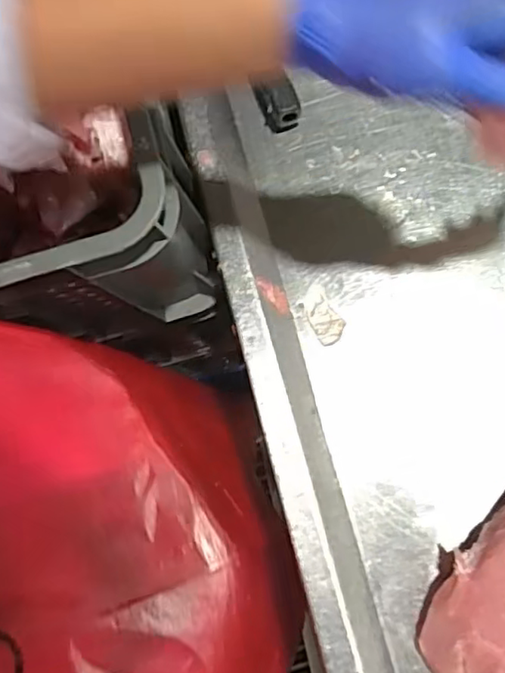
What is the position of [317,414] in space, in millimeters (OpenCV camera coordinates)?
(59, 66, 542)

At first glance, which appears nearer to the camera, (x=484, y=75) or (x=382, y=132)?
(x=484, y=75)

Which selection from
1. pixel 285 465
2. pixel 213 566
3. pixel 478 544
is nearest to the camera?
pixel 213 566

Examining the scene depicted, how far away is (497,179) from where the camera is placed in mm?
557

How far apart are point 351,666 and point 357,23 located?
45.6 centimetres

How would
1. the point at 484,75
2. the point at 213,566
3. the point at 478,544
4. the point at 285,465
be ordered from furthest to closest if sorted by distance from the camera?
the point at 285,465, the point at 478,544, the point at 213,566, the point at 484,75

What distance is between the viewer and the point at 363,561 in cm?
52.1

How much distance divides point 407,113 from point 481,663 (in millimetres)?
473

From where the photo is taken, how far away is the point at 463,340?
1.784ft

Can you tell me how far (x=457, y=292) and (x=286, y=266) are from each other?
6.46 inches

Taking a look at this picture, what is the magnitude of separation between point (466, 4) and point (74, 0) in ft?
0.629

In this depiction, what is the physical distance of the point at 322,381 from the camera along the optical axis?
1.812 ft

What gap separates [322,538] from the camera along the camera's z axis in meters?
0.516

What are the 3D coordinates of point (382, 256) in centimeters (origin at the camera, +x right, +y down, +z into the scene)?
(12.5, -7.7, 56.0)

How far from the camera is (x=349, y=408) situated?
1.798 ft

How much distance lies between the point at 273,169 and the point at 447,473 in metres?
0.328

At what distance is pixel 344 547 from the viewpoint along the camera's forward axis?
51.8 cm

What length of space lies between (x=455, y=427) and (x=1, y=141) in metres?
0.422

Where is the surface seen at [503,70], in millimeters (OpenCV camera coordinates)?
(126, -134, 276)

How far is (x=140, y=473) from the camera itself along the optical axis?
1.229ft

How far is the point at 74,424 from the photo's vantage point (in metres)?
0.340

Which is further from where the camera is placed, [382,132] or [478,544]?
[382,132]

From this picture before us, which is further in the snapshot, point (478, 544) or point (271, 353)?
point (271, 353)
